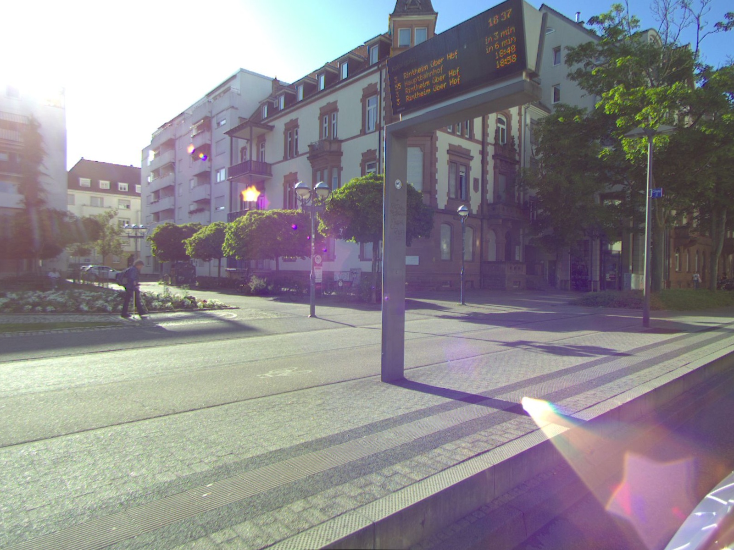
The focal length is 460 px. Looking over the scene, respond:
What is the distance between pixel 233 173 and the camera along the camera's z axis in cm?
3836

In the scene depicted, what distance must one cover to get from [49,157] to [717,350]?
5182cm

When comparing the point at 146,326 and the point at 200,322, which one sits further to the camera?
the point at 200,322

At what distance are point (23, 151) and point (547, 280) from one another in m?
48.0

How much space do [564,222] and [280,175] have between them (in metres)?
21.4

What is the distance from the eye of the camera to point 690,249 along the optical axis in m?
40.0

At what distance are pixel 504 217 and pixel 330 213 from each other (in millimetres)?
17475

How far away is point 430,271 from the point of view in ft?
89.4

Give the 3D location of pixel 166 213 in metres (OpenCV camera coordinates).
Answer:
(-26.14, -7.74, 58.58)

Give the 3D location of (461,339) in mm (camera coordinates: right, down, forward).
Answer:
(1769, 1155, 8580)

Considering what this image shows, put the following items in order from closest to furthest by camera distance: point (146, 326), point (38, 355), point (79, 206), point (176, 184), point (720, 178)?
point (38, 355) < point (146, 326) < point (720, 178) < point (176, 184) < point (79, 206)

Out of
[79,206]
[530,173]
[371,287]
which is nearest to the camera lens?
[371,287]

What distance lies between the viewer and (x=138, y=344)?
28.3 feet

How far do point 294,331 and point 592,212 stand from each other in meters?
23.0

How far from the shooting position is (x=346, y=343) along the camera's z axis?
323 inches

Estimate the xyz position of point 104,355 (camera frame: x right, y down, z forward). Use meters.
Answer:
(-4.25, 1.26, 7.28)

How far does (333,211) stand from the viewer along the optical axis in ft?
58.5

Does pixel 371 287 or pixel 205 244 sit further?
pixel 205 244

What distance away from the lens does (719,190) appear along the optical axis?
2265 cm

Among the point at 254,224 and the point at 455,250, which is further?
the point at 455,250

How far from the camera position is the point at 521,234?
33.9 metres

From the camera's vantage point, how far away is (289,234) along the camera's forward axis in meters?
23.2

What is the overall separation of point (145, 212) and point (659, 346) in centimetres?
6828
